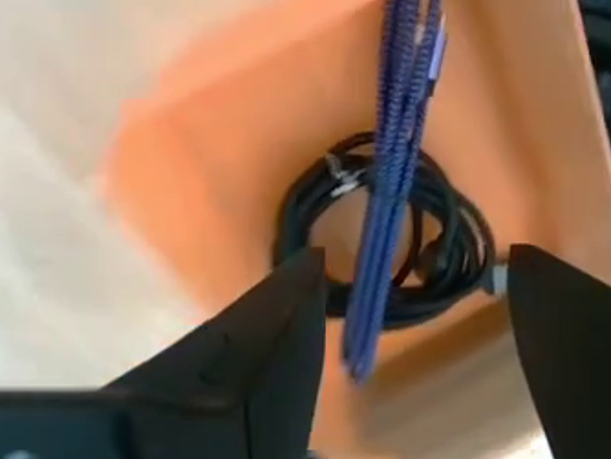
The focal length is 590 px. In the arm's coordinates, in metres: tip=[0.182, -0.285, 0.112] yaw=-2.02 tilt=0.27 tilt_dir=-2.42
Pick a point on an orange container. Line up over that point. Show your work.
Orange container: at (264, 92)
Spot straight below the gripper: (313, 89)
Offset right in the picture ~ -0.016 m
Offset up in the picture ~ 0.001 m
Picture right, in the arm's axes = (cos(yaw), sin(yaw)) = (cos(-2.02), sin(-2.02)) = (-0.434, -0.901)
Picture up, in the arm's axes = (-sin(yaw), cos(yaw)) = (0.901, -0.434)
Move = offset right * picture right + offset up * picture up = -0.016 * (-0.434, -0.901) + 0.001 * (0.901, -0.434) = (0.008, 0.014) m
Goal = tip + move = (0.182, -0.285) + (0.008, 0.014) = (0.190, -0.271) m
Length of the move = sqrt(0.008**2 + 0.014**2) = 0.016 m
Lined up to begin with (within 0.02 m)? 0.016 < 0.02, so yes
